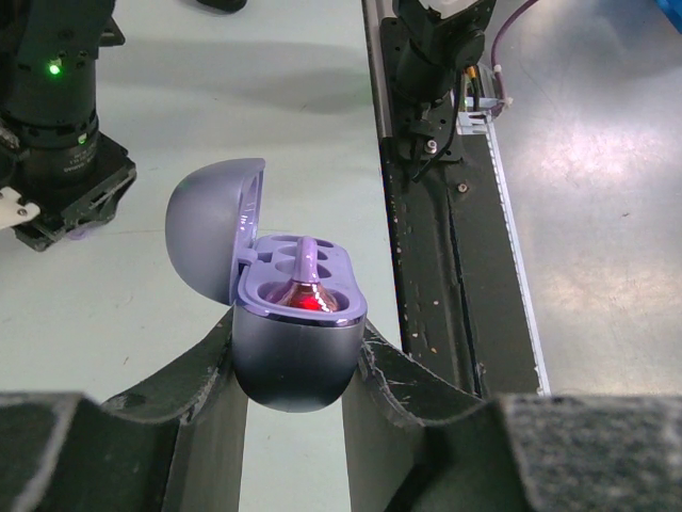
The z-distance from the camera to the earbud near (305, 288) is 91 millimeters.
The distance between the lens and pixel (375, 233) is 461 millimeters.
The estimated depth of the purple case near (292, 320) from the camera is 83 millimeters.
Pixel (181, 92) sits 479 millimeters from the camera.
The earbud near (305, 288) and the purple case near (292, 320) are 10 millimeters apart.
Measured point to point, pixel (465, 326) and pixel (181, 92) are 377 millimeters apart.
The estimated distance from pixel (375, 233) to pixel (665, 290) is 305 millimeters.
